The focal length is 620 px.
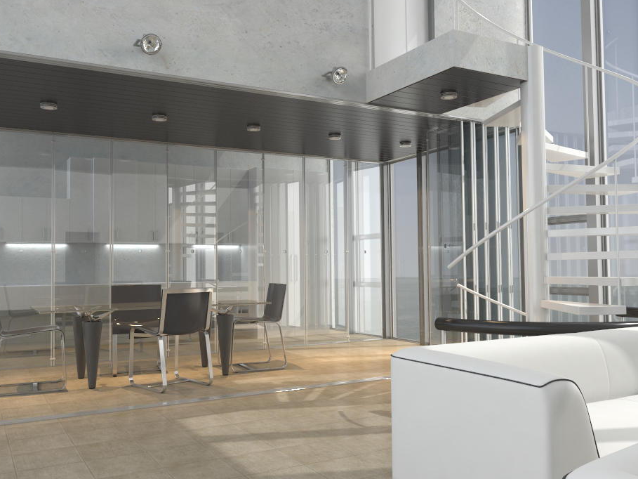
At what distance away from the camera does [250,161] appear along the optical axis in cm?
844

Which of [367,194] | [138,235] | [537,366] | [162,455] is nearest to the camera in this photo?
[537,366]

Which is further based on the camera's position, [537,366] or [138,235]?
[138,235]

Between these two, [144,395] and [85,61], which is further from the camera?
[144,395]

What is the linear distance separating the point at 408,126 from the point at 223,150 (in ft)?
8.46

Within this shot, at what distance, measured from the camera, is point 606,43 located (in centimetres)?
638

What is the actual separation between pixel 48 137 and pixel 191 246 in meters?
2.12

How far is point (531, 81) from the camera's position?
5413mm

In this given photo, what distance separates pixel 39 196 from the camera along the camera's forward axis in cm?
712

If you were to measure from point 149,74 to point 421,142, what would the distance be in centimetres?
402

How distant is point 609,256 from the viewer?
4896 mm

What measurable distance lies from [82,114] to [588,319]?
5.65 m

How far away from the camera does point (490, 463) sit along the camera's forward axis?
236 cm

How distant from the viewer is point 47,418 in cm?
456

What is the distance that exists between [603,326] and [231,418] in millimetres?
2706

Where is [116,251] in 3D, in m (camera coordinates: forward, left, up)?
(7.56, 2.46, -0.15)

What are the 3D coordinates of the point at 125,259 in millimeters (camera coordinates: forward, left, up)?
(7599, 2361, -245)

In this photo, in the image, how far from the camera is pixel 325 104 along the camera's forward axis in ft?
20.0

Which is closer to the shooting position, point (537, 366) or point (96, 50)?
point (537, 366)

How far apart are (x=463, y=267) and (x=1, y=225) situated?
5.13 metres

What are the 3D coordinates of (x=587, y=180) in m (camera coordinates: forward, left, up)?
(6.41, -2.76, 0.61)

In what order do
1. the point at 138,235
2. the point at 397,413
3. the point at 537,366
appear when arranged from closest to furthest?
the point at 397,413 < the point at 537,366 < the point at 138,235

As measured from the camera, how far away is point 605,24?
21.0 ft
